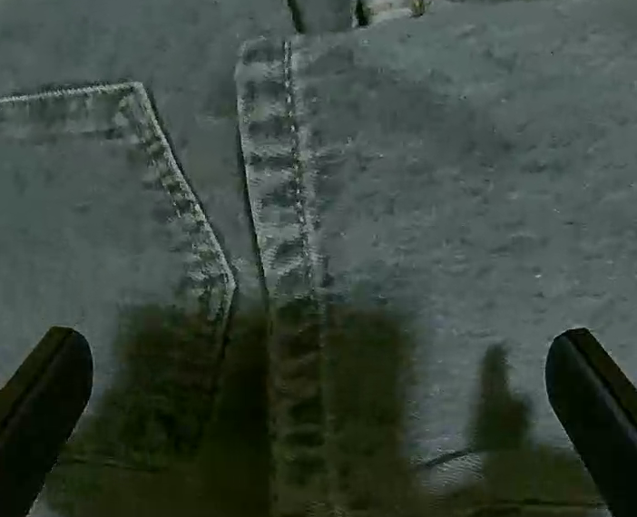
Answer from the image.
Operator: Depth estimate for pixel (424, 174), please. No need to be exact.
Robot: 14 centimeters
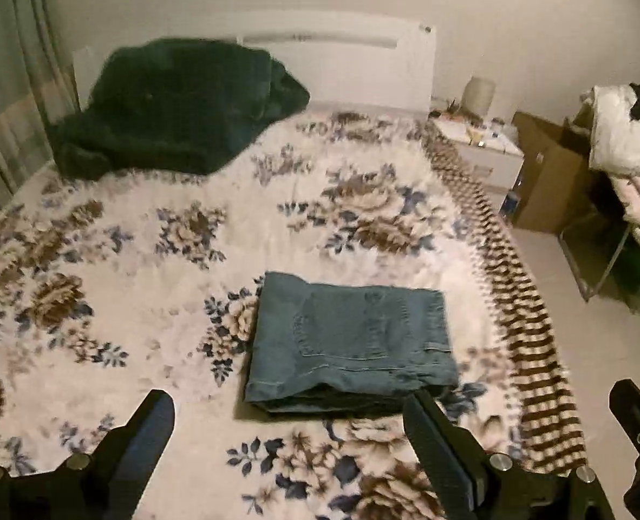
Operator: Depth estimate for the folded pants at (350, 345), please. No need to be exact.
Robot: 47 centimeters
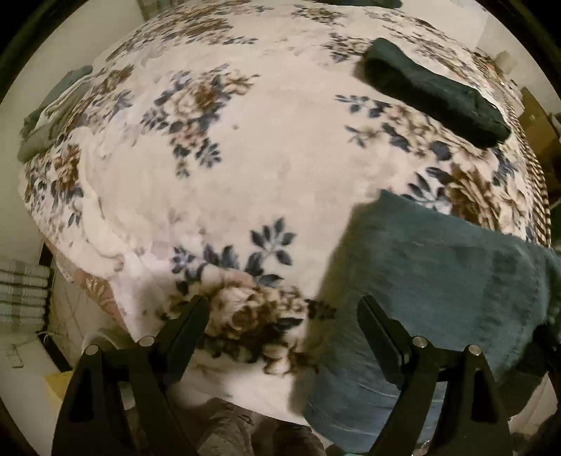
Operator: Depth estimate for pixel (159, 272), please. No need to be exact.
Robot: 22 centimeters
